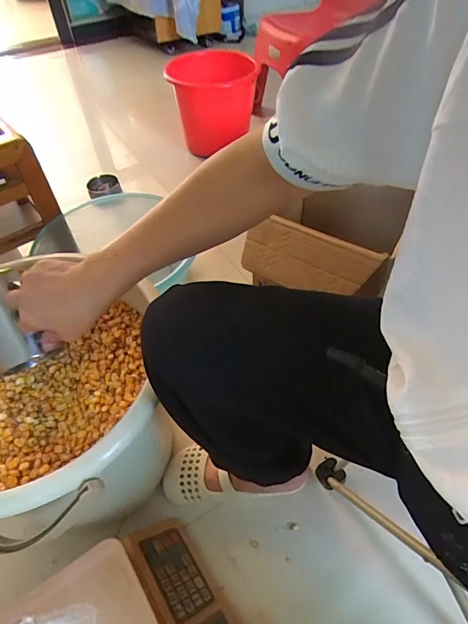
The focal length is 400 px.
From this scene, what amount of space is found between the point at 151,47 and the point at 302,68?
1911 mm

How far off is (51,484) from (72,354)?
0.221 m

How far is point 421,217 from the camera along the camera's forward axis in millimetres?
247

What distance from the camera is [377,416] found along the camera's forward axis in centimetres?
39.2

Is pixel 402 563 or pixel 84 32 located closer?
pixel 402 563

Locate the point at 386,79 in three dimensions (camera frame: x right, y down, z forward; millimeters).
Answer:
(96, -146, 250)

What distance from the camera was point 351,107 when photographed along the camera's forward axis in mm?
274

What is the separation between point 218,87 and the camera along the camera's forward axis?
1.123m

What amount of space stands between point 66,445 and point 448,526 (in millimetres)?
394

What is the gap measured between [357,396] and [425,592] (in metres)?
0.403

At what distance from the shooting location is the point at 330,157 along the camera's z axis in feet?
0.966

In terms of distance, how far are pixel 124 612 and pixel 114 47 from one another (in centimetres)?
213.4

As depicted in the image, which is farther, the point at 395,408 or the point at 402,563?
the point at 402,563

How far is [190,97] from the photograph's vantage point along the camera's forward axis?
1082 millimetres

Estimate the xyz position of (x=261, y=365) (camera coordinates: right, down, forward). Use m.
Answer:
(0.026, 0.053, 0.388)

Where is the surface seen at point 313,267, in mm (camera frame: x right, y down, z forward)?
(113, -63, 562)

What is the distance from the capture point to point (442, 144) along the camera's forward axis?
22.4 centimetres

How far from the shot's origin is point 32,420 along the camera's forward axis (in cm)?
48.2

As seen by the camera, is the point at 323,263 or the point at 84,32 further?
the point at 84,32

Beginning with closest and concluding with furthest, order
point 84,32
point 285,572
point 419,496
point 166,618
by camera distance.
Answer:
point 419,496, point 166,618, point 285,572, point 84,32

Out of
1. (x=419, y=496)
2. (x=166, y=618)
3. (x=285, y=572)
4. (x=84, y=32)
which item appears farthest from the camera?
(x=84, y=32)

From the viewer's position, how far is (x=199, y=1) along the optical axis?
5.965ft

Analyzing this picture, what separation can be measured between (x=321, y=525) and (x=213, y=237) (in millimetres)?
498
